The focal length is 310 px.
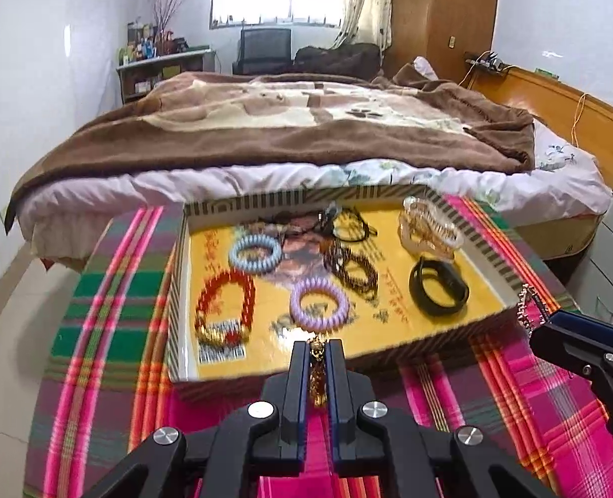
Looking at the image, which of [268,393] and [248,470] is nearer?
[248,470]

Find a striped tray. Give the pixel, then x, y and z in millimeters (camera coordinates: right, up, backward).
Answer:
(427, 349), at (98, -80, -227)

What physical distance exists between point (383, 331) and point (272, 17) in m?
2.877

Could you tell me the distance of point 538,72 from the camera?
120.3cm

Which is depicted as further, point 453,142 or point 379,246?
point 453,142

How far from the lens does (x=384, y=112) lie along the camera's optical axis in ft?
3.621

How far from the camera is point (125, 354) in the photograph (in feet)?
0.720

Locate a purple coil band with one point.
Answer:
[319,305]

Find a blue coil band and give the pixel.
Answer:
[255,253]

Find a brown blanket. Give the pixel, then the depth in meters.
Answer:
[282, 128], 0.822 meters

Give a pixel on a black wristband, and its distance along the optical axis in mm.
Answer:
[438, 290], 290 mm

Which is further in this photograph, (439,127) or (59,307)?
(439,127)

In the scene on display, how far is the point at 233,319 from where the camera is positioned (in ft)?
0.833

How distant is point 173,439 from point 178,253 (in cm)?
23.9

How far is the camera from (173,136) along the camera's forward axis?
721 millimetres

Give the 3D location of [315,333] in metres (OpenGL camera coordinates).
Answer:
(0.007, -0.069, -0.246)

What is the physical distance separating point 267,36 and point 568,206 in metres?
2.469

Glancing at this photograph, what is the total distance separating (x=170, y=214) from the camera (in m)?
0.388

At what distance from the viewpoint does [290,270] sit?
0.995 feet

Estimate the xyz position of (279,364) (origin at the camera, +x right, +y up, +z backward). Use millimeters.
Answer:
(-21, -87, -222)

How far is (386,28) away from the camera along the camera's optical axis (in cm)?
209.5

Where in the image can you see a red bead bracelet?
(225, 303)

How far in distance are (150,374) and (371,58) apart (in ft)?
8.692
